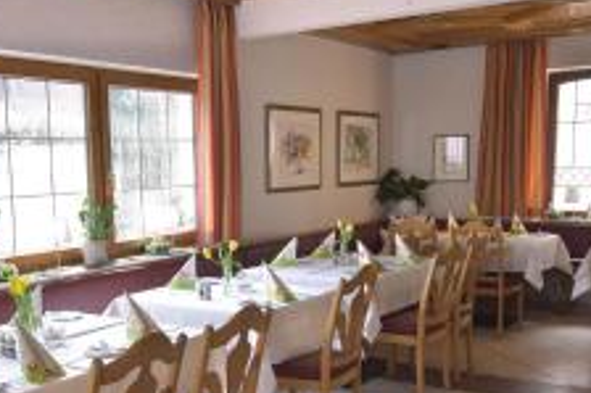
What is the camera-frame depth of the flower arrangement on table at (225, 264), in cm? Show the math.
Opposite edges: (227, 239), (227, 290)
True size parallel to the image plane ≈ 28.7 cm
Size in the image = 290 − 239 = 51 px
Focal length ≈ 770 px
Distance = focal length × true size ÷ size in the image = 770 × 28.7 ÷ 51 = 433.3 cm
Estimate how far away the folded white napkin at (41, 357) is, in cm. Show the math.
Opposite edges: (14, 324), (58, 378)
True size parallel to the image plane ≈ 23.2 cm
Size in the image = √((58 − 14)² + (378 − 324)²) = 70 px
Distance = focal length × true size ÷ size in the image = 770 × 23.2 ÷ 70 = 255.2 cm
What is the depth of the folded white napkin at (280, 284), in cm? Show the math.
Opposite edges: (266, 264), (296, 300)
True size parallel to the image plane ≈ 24.1 cm
Size in the image = √((296 − 266)² + (300 − 264)²) = 47 px
Distance = focal length × true size ÷ size in the image = 770 × 24.1 ÷ 47 = 394.8 cm
